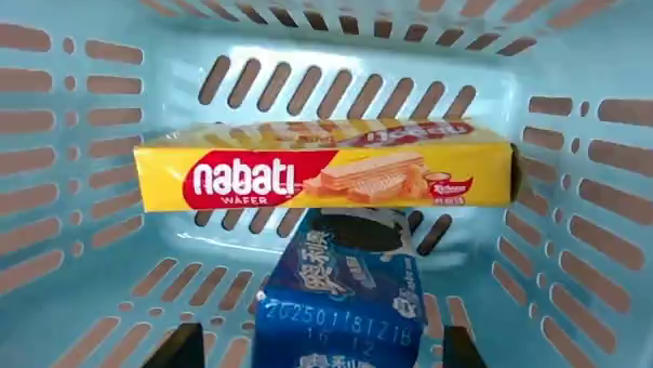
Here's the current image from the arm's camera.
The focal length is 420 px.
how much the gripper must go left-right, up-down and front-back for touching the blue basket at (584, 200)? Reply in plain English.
It needs 12.3 cm to the right, 4.2 cm up and 5.6 cm forward.
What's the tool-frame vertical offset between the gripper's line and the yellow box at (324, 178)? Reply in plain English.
Jog 5.2 cm up.
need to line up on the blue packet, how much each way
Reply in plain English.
0.5 cm to the right and 0.2 cm down, roughly.
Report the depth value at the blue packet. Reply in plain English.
Roughly 14.8 cm.
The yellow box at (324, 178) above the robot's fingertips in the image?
Yes.
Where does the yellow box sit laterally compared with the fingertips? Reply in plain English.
For the yellow box: 0.4 cm to the left.
